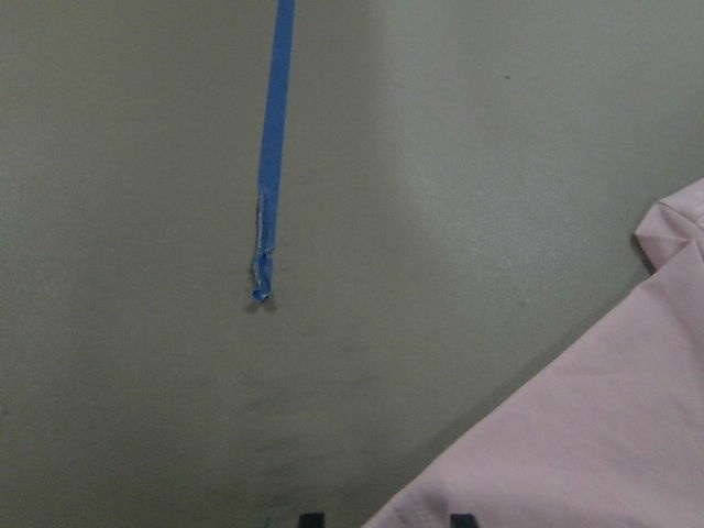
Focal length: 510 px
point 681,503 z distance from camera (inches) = 6.8
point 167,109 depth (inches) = 9.6
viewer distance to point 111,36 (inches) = 10.5
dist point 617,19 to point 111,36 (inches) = 11.5
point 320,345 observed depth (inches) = 7.6
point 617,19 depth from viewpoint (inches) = 12.1
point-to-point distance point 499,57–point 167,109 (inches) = 7.0
